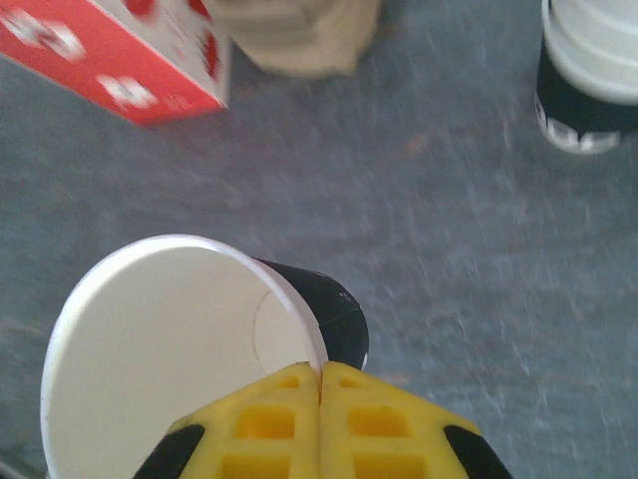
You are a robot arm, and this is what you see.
Order the small white dark-banded paper cup at x=170, y=349 and the spot at pixel x=229, y=331 by distance to the camera: which is closest? Answer: The small white dark-banded paper cup at x=170, y=349.
Estimate the distance that separates the small white dark-banded paper cup at x=170, y=349 and the spot at pixel x=219, y=292. Answer: 2.7 centimetres.
If I drew a straight line from the spot at pixel x=8, y=213 to the spot at pixel x=150, y=255, how long would it be? Answer: 45.8 centimetres.
Of the spot at pixel x=56, y=184 and the spot at pixel x=150, y=255, which sits deeper in the scene? Answer: The spot at pixel x=56, y=184.
Which one is more in the foreground, the spot at pixel x=219, y=292 or the spot at pixel x=171, y=60? Answer: The spot at pixel x=219, y=292.
Which object has the greater depth, the spot at pixel x=135, y=247 or the spot at pixel x=8, y=213? Answer: The spot at pixel x=8, y=213.
Work out how far the spot at pixel x=135, y=247 is from the spot at pixel x=229, y=331. Answer: 7.3 centimetres.
